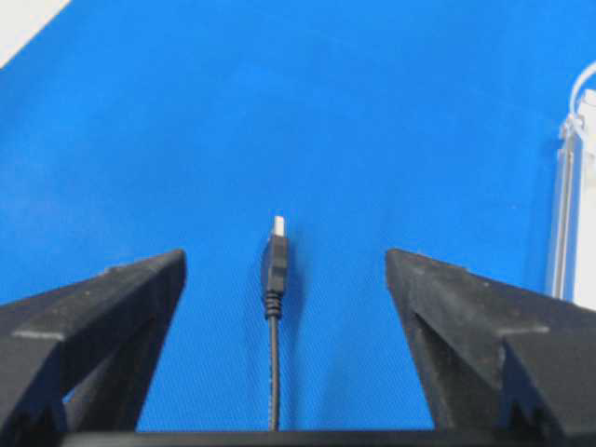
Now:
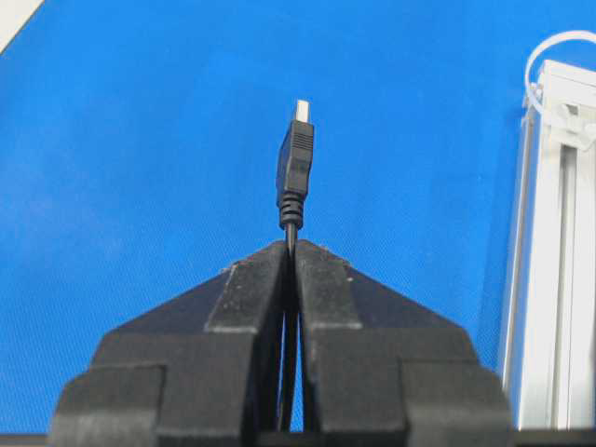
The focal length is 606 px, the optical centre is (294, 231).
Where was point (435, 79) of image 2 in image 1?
[468, 105]
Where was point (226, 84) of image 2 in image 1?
[250, 95]
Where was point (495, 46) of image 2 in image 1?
[531, 76]
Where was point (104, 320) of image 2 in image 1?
hidden
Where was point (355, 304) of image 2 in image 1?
on the gripper
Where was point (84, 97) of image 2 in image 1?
[101, 98]
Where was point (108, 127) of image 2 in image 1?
[123, 130]
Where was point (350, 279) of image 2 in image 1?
on the gripper
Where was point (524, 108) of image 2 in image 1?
[561, 140]
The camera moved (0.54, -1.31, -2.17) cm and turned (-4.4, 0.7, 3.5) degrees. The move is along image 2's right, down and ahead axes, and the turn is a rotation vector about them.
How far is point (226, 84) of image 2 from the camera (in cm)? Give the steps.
Same point in image 1: (250, 95)
Lens distortion: small
Without the rotation = (250, 95) rotated by (4.4, -0.7, -3.5) degrees = (232, 48)
Parallax in y = 48 - 84 = -36 px
Pixels from centre = 48 - 231 = -183 px
Depth = (focal length · move down - pixels from centre · move ahead) / parallax = (606 · (-1.31) - (-183) · (-2.17)) / (-36) = (-793.86 - 397.11) / (-36) = -1190.97 / (-36) = 33.1 cm
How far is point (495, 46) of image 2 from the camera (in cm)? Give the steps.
Same point in image 1: (531, 76)
Lens distortion: small
Without the rotation = (531, 76) rotated by (4.4, -0.7, -3.5) degrees = (517, 12)
Parallax in y = 12 - 46 = -34 px
Pixels from centre = 12 - 231 = -219 px
Depth = (focal length · move down - pixels from centre · move ahead) / parallax = (606 · (-1.31) - (-219) · (-2.17)) / (-34) = (-793.86 - 475.23) / (-34) = -1269.09 / (-34) = 37.3 cm
